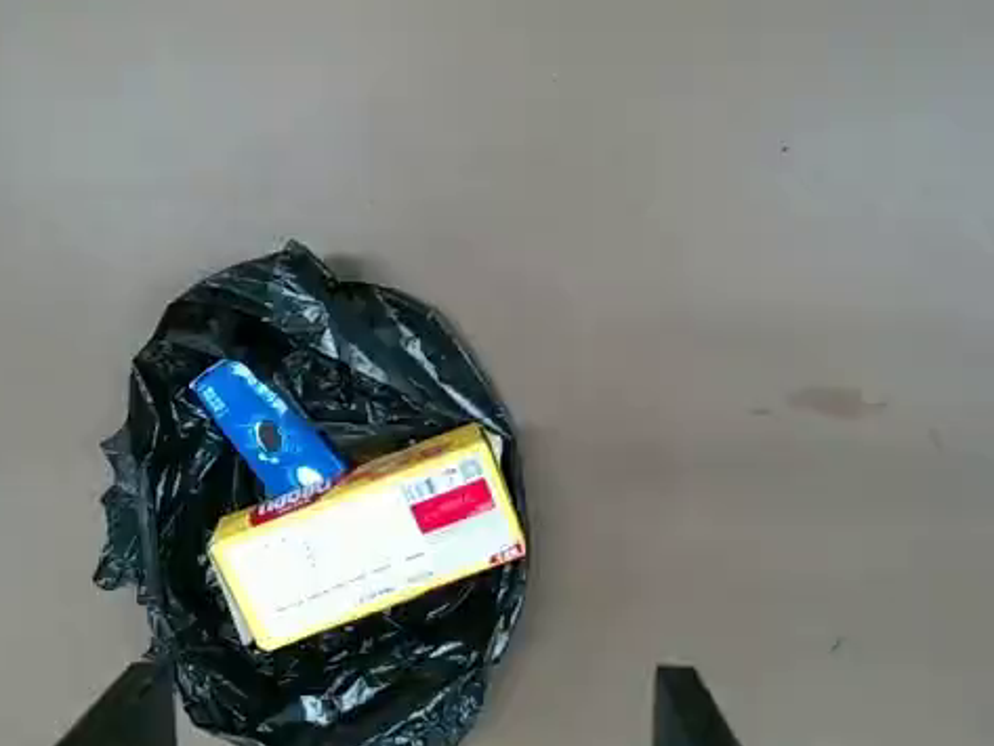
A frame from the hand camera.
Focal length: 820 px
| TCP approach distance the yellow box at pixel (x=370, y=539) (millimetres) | 391 |
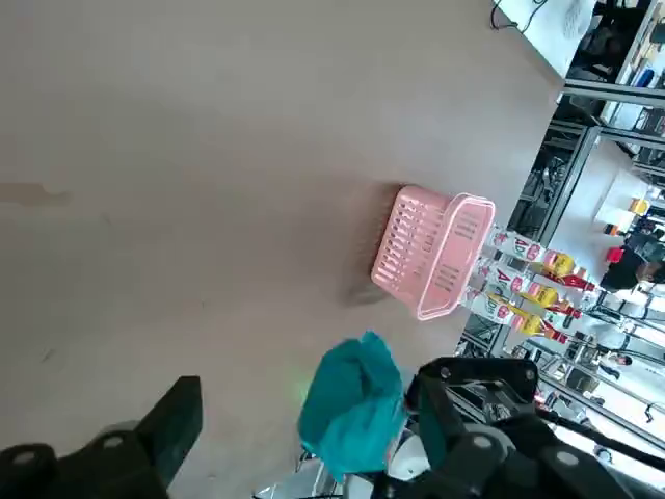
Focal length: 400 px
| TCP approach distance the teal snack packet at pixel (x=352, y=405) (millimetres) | 41 |
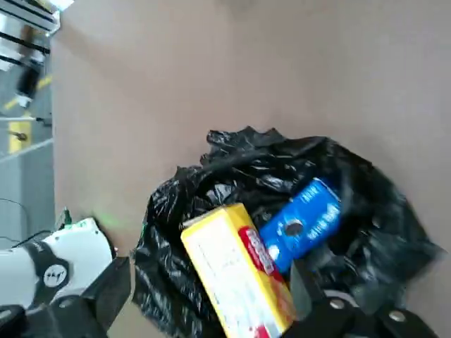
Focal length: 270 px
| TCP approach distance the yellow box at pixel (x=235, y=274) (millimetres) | 155 |
